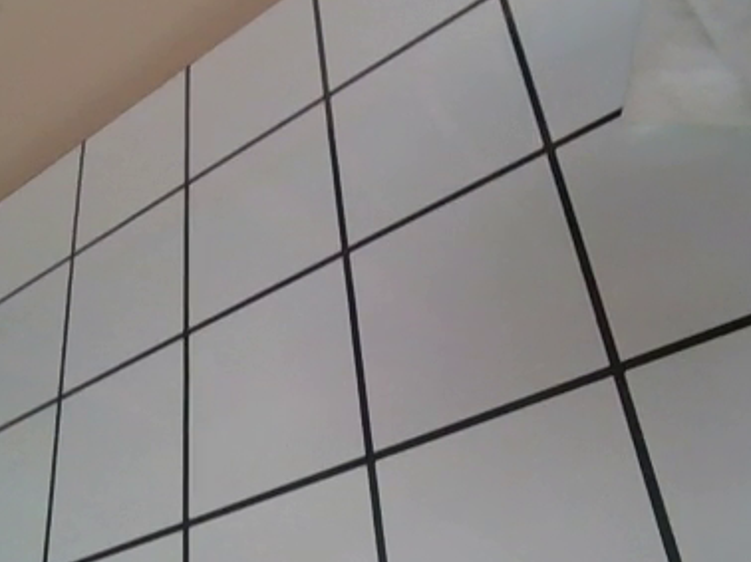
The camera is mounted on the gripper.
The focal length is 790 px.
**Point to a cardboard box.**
Cardboard box not found

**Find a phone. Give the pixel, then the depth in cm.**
Not in frame

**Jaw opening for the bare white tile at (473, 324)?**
9.2 cm

